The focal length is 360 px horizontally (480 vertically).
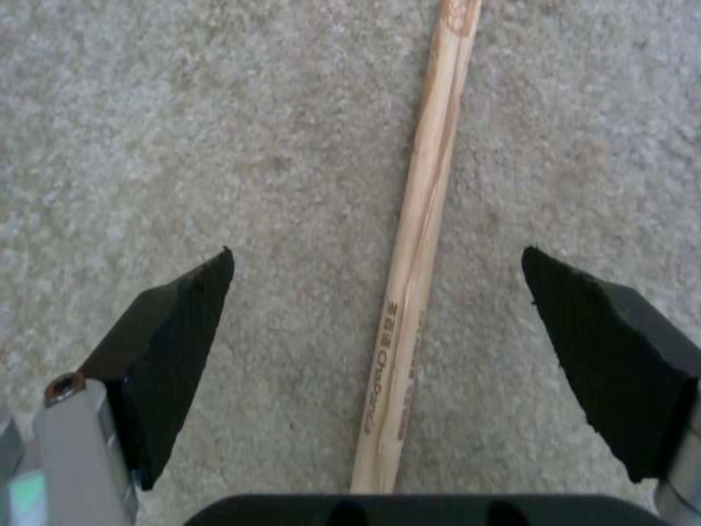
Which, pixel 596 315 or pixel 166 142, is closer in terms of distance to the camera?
pixel 596 315

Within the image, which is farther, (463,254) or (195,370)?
(463,254)

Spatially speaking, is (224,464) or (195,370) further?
(224,464)

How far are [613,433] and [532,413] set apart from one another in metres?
0.050

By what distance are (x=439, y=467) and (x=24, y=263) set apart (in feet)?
0.624

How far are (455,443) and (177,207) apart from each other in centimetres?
13.6

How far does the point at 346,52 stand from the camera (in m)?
0.149

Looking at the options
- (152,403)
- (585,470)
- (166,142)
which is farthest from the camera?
(166,142)

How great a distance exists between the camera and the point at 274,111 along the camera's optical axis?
5.91 inches

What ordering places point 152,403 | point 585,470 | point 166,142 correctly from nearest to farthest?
point 152,403
point 585,470
point 166,142

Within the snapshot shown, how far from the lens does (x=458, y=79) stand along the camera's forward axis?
13.1 cm

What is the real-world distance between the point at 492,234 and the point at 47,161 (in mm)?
197

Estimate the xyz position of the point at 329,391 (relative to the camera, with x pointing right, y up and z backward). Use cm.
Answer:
(-1.0, -3.9, -14.1)

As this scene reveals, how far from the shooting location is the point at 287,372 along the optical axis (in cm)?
14.3

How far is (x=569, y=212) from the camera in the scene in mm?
136

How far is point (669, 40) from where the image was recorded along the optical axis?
0.136 m

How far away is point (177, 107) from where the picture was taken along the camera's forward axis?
0.507 ft

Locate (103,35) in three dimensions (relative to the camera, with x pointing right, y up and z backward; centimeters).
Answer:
(-11.5, 7.8, -16.0)

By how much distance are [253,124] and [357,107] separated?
0.045 m

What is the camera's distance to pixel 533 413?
0.438 feet

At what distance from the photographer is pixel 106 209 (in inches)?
6.09

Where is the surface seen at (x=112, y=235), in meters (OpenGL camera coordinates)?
(-0.106, 0.009, -0.154)

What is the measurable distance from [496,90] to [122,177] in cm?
16.2
